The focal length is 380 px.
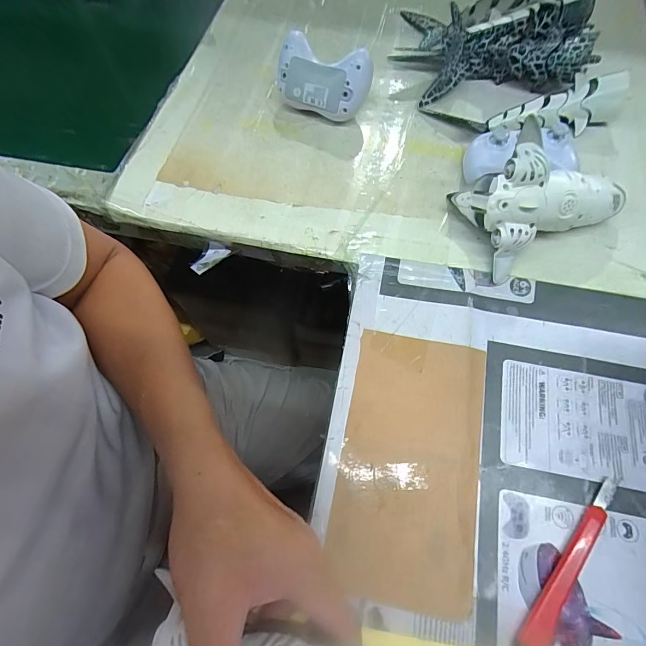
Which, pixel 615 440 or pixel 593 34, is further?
pixel 593 34

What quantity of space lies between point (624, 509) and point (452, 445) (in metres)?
0.137

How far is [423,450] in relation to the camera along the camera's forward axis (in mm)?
313

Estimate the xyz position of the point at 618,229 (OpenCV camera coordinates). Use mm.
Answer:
(304, -96, 390)

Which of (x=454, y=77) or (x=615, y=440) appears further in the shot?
(x=454, y=77)

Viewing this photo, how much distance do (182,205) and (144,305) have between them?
5.52 inches

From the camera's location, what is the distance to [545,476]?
306 millimetres

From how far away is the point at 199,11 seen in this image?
525mm

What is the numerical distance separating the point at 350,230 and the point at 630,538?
34.7 centimetres

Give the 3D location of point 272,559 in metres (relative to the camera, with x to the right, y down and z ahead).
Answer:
(-0.029, 0.137, 0.219)

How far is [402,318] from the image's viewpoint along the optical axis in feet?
1.178

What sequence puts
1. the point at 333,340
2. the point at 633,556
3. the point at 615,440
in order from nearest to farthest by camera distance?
the point at 633,556, the point at 615,440, the point at 333,340

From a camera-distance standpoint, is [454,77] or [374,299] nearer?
[374,299]

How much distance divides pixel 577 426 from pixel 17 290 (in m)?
0.424

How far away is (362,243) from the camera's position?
386 mm

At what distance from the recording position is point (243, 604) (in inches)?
8.16

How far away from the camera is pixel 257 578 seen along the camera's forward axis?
213 millimetres

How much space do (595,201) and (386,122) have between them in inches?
9.78

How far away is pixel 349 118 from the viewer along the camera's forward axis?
452 mm

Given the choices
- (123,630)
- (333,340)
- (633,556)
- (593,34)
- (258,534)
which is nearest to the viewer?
(258,534)

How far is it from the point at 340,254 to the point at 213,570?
279mm

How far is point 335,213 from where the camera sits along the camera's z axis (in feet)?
1.324

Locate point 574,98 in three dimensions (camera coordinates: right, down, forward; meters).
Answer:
(0.278, -0.248, 0.419)
